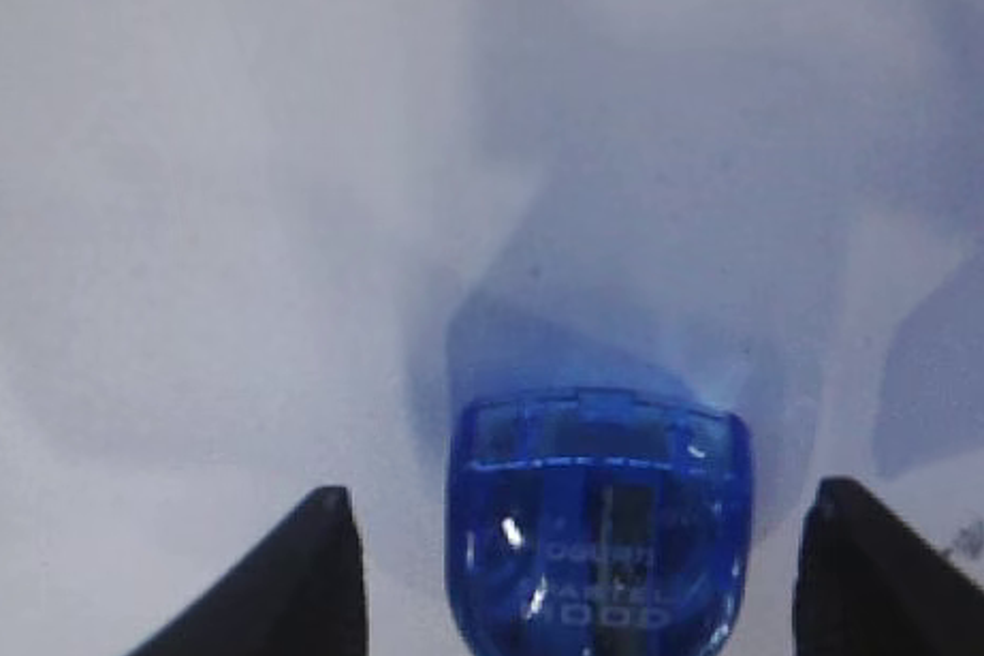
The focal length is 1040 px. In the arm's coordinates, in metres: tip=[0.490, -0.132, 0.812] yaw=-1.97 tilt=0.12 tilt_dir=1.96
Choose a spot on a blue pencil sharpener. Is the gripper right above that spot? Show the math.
Blue pencil sharpener: pixel (598, 550)
Going straight down, the gripper lands at: (573, 502)
Gap right in the picture: about 0.003 m
Gap up in the picture: about -0.006 m
Picture right, in the arm's axes = (cos(yaw), sin(yaw)) = (cos(-1.97), sin(-1.97)) = (-0.389, -0.921)
Picture up, in the arm's axes = (-sin(yaw), cos(yaw)) = (0.921, -0.389)
Move = gap right * picture right + gap up * picture up = 0.003 * (-0.389, -0.921) + (-0.006) * (0.921, -0.389) = (-0.007, 0.000) m
New position = tip + move = (0.490, -0.132) + (-0.007, 0.000) = (0.483, -0.132) m
Length of the move = sqrt((-0.007)^2 + 0.000^2) = 0.007 m
Lined up (within 0.02 m)? 0.007 < 0.02, so yes
